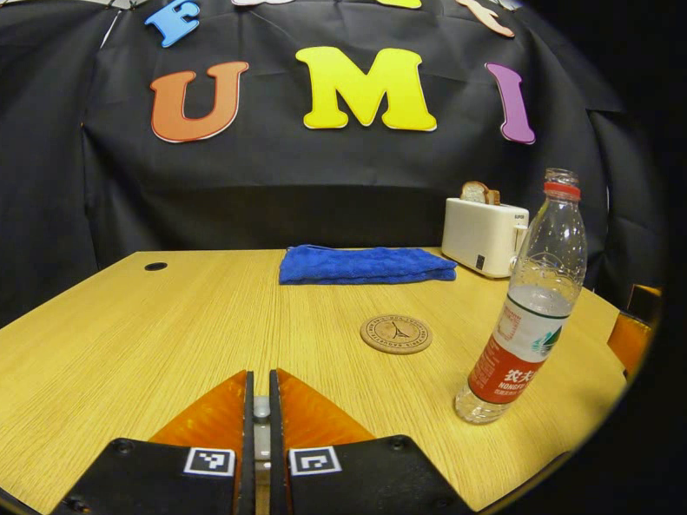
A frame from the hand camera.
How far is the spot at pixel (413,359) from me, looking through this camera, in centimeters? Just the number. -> 27.5
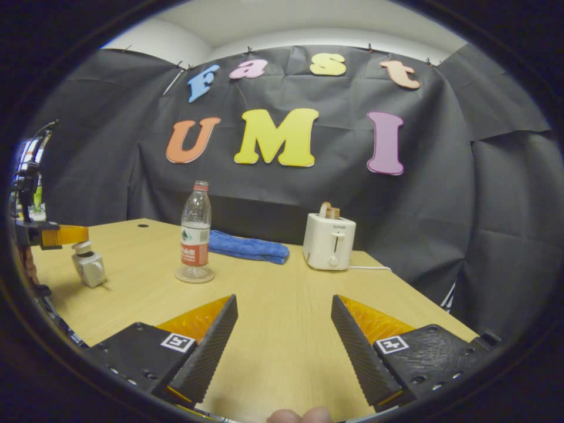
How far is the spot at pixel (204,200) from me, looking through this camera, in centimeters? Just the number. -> 35.2
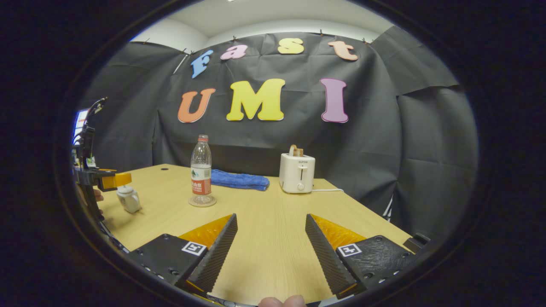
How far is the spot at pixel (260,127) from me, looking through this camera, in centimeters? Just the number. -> 76.3
